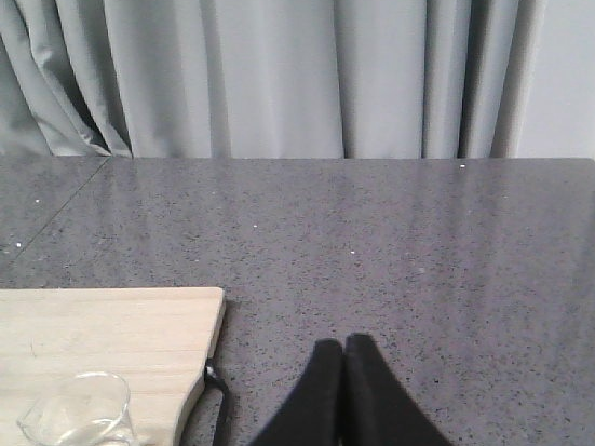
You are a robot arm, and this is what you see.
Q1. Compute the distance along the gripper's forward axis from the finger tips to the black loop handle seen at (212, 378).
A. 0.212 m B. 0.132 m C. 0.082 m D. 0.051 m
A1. A

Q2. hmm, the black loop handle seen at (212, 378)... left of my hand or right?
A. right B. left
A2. B

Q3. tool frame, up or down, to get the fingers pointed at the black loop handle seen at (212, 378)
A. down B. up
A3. A

